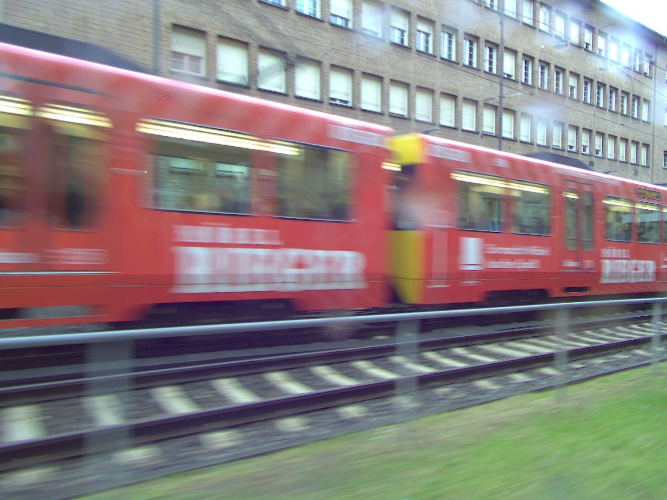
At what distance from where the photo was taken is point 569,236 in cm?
1165

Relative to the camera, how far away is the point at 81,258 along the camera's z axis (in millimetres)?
5682

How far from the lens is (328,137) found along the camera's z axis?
765 centimetres

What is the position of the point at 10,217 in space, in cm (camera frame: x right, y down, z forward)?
(-347, -34, 528)

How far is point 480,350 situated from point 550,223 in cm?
496

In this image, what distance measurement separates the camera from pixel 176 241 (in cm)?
631

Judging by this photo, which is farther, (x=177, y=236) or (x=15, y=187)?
(x=177, y=236)

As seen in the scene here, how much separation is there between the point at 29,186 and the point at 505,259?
8.48 meters

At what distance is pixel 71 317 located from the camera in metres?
5.65

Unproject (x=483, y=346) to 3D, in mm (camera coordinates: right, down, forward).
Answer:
(2457, 1509, 8045)

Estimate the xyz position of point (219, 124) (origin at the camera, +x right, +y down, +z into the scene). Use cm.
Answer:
(-154, -162, 663)

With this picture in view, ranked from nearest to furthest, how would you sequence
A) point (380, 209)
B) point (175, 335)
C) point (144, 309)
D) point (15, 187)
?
point (15, 187), point (144, 309), point (175, 335), point (380, 209)

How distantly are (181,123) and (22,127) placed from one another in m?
1.75

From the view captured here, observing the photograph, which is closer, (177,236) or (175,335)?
(177,236)

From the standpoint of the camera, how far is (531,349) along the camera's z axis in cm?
795

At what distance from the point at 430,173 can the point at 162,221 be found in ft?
16.8

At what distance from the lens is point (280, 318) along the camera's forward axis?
24.5 feet

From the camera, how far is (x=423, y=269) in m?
9.35

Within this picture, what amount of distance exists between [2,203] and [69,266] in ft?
3.00

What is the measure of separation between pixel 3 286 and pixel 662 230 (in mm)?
16222

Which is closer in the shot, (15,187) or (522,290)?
(15,187)

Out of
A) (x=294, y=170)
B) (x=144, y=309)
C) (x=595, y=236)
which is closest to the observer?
(x=144, y=309)

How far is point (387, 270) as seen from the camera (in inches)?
329
